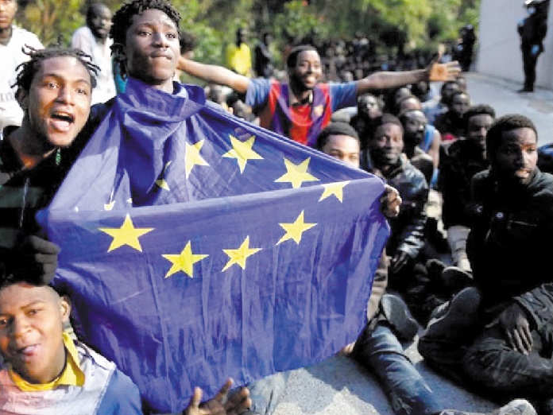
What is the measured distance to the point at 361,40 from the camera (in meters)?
20.8

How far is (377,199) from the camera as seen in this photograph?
2940 millimetres

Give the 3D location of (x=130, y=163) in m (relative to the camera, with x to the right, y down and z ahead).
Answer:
(-0.59, -0.18, 2.49)

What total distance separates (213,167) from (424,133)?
13.4 feet

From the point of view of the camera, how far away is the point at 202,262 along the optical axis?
8.27ft

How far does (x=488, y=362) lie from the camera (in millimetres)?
3209

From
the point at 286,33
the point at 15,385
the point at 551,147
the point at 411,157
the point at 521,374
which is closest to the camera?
the point at 15,385

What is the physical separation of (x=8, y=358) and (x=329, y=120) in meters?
2.99

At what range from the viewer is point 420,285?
4.31 m

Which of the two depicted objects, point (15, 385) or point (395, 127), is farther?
point (395, 127)

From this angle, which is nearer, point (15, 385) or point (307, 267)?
point (15, 385)

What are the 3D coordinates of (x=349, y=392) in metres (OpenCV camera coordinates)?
(0.39, 0.99, 3.38)

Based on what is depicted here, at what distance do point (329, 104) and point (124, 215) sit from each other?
246cm

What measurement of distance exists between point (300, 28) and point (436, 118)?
18.3 meters

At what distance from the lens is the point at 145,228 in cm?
232

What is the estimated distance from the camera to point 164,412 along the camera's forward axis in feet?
8.39

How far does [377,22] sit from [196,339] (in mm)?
27459

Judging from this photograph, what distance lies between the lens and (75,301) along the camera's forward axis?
228 centimetres

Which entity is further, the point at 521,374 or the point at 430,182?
the point at 430,182

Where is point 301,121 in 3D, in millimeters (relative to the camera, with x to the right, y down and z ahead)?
(173, -600, 4369)

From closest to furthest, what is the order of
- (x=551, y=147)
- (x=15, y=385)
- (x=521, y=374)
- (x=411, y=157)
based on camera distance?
1. (x=15, y=385)
2. (x=521, y=374)
3. (x=551, y=147)
4. (x=411, y=157)

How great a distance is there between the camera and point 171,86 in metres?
2.76

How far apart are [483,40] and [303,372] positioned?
19.1 meters
